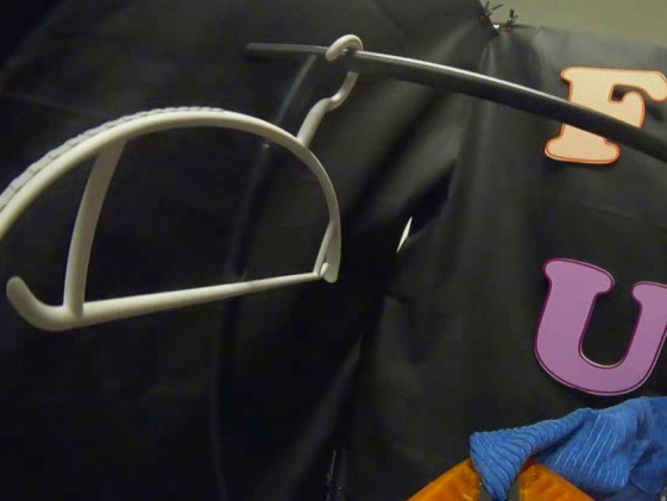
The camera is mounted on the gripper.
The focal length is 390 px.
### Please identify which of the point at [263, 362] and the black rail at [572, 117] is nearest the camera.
The black rail at [572, 117]

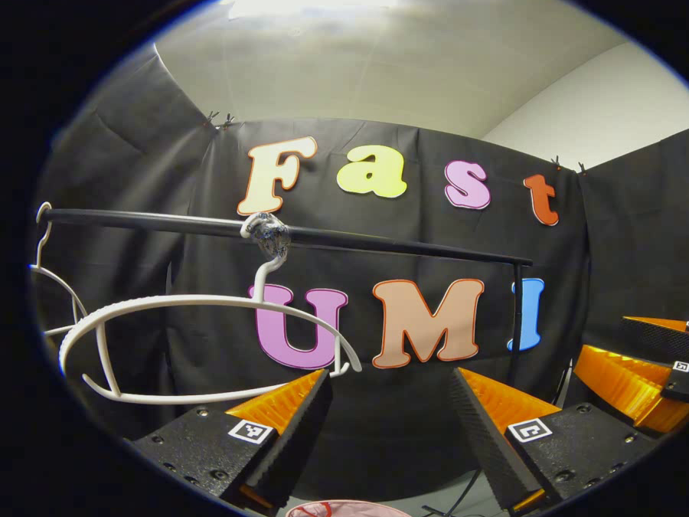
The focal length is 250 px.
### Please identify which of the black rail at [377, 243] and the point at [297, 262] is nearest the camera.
The black rail at [377, 243]

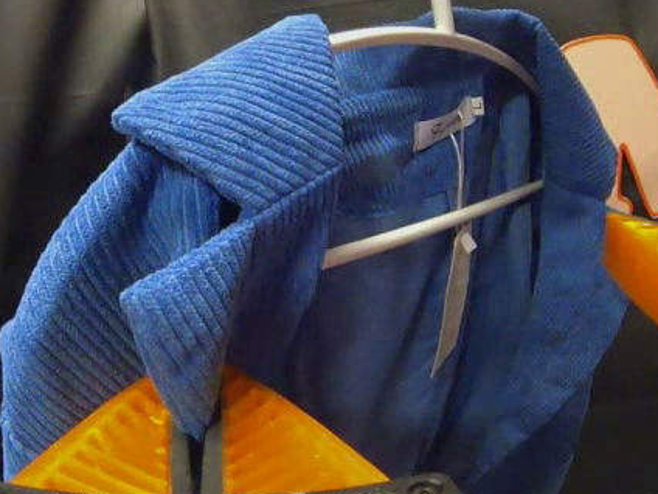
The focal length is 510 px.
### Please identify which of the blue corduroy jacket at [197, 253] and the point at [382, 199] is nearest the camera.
The blue corduroy jacket at [197, 253]

